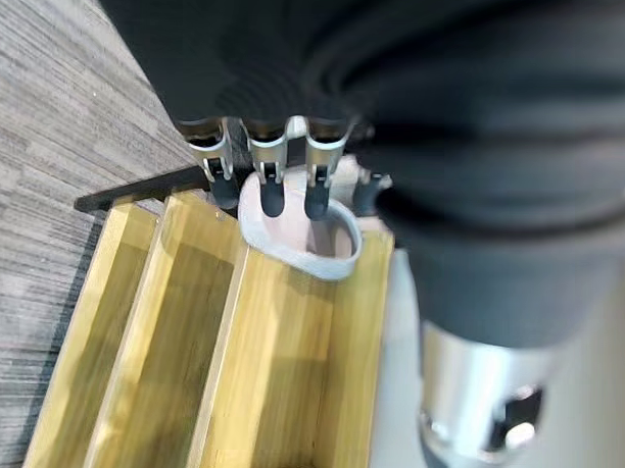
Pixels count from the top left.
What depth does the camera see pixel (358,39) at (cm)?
5.5 cm or so.

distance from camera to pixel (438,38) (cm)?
Depth: 4.8 cm.

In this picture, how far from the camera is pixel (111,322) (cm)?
57.0 cm or so.

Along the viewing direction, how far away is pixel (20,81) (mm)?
Somewhere near 565 mm.

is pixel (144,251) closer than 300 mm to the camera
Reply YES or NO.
NO

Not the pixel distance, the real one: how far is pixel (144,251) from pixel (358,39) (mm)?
My estimate is 656 mm.

